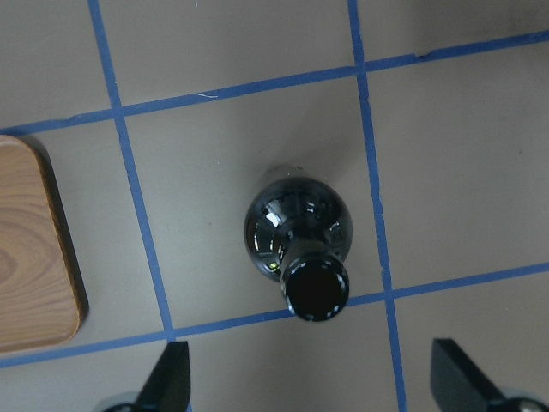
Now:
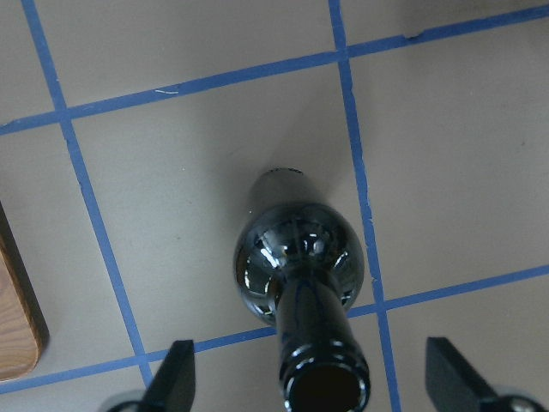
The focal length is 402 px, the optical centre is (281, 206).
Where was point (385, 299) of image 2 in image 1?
[393, 288]
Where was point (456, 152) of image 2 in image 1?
[459, 157]
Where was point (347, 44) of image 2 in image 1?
[365, 60]
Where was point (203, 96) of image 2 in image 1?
[239, 100]
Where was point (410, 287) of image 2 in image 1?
[415, 278]
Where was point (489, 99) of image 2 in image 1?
[489, 111]
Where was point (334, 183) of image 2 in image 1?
[350, 180]
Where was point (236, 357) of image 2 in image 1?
[255, 337]
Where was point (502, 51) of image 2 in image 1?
[501, 69]
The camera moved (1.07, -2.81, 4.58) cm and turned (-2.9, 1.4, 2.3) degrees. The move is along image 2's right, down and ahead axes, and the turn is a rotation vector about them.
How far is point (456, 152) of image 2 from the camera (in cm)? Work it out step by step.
Same point in image 1: (459, 157)
Lens distortion: small
Corrected for the turn = (459, 157) rotated by (2.9, -1.4, -2.3) degrees = (446, 130)
Parallax in y = 130 - 152 = -22 px
Pixels from centre = 130 - 206 = -76 px
Depth = (focal length * move down - pixels from centre * move ahead) / parallax = (402 * (-2.81) - (-76) * 4.58) / (-22) = (-1129.62 - (-348.08)) / (-22) = -781.54 / (-22) = 35.5 cm
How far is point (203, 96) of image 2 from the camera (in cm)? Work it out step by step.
Same point in image 1: (239, 100)
Lens distortion: small
Corrected for the turn = (239, 100) rotated by (2.9, -1.4, -2.3) degrees = (224, 80)
Parallax in x = 224 - 203 = 21 px
Pixels from centre = 224 - 281 = -57 px
Depth = (focal length * move right - pixels from centre * move ahead) / parallax = (402 * 1.07 - (-57) * 4.58) / 21 = (430.14 - (-261.06)) / 21 = 691.2 / 21 = 32.9 cm
